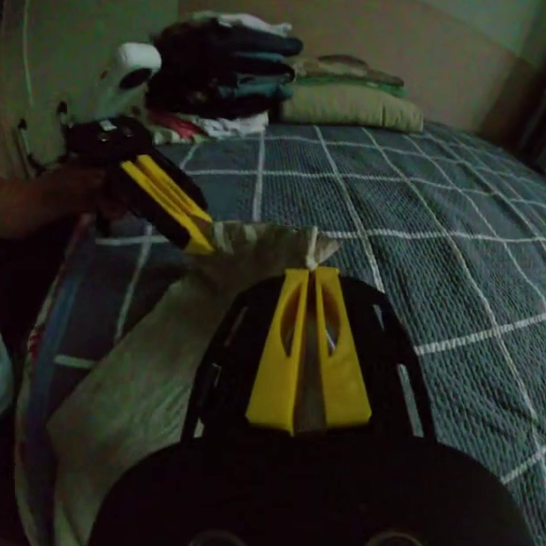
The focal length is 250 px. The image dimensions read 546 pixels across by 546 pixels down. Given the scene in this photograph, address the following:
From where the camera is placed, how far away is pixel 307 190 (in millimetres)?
423

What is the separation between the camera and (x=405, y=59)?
0.74 meters

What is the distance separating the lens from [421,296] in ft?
0.91

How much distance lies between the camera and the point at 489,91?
730 millimetres

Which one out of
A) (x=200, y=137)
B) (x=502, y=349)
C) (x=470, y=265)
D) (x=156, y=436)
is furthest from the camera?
(x=200, y=137)

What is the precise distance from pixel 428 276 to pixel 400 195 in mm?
203

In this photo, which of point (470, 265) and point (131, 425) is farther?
point (470, 265)

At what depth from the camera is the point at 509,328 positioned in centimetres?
23.8

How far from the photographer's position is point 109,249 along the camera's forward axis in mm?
331

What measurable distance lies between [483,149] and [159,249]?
4.055 feet

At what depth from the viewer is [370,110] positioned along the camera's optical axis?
638mm

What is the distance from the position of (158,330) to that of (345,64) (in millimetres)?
1032

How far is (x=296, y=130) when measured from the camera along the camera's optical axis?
62.1 centimetres

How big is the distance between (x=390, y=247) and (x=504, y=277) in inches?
8.70

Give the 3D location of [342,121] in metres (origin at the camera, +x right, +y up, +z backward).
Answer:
(0.196, 0.470, -0.663)

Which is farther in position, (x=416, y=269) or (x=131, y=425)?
(x=416, y=269)

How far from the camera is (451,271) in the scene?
30.3 centimetres

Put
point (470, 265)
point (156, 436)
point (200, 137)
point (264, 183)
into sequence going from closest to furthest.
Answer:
point (156, 436) < point (470, 265) < point (264, 183) < point (200, 137)

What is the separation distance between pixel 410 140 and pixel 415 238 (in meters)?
0.54

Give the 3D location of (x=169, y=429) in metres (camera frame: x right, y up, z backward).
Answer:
(-0.096, -0.133, -0.185)

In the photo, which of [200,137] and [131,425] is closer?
[131,425]

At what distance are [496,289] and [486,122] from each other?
1.29 m

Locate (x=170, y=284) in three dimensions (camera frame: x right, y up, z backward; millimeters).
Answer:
(-127, -13, -295)
